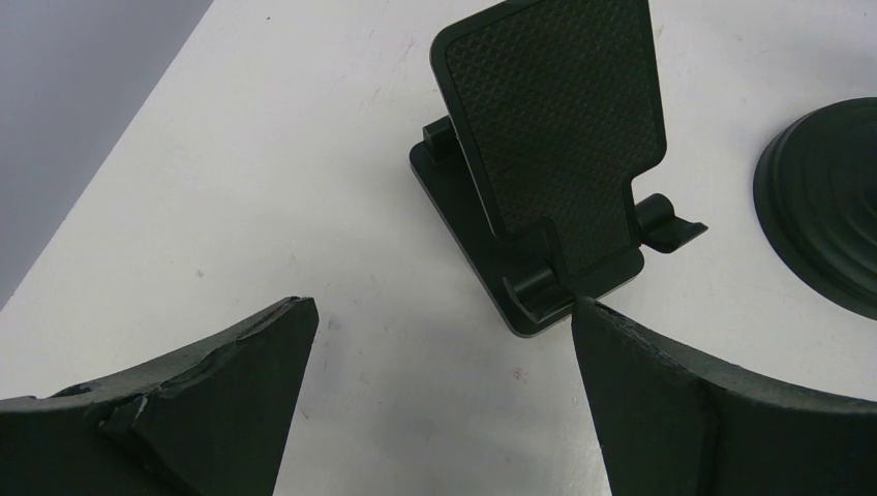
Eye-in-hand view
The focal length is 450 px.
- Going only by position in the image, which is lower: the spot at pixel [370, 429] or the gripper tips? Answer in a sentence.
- In the image, the spot at pixel [370, 429] appears lower than the gripper tips.
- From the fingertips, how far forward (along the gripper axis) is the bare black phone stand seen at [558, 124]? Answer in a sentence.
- Projected onto the approach axis, the distance from the fingertips to the bare black phone stand seen at [558, 124] comes to 4.3 cm.
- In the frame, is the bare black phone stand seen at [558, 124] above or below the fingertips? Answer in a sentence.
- In the frame, the bare black phone stand seen at [558, 124] is above the fingertips.
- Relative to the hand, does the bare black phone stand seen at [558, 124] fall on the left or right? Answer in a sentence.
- To reach the bare black phone stand seen at [558, 124], the hand has to go right.
